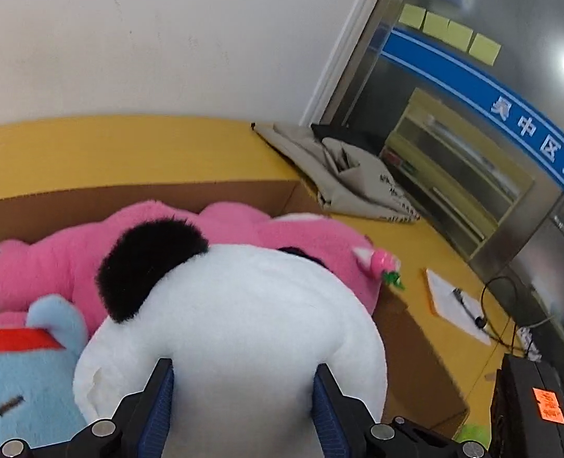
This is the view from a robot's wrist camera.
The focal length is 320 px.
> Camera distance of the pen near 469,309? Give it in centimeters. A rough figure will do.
Roughly 55 centimeters
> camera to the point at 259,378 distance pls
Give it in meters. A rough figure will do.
Roughly 0.09 meters
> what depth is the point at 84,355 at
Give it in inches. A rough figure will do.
Roughly 4 inches
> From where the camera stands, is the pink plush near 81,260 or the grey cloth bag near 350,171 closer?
The pink plush
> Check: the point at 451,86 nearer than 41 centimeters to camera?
No
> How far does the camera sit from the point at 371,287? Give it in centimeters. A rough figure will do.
Roughly 28 centimeters
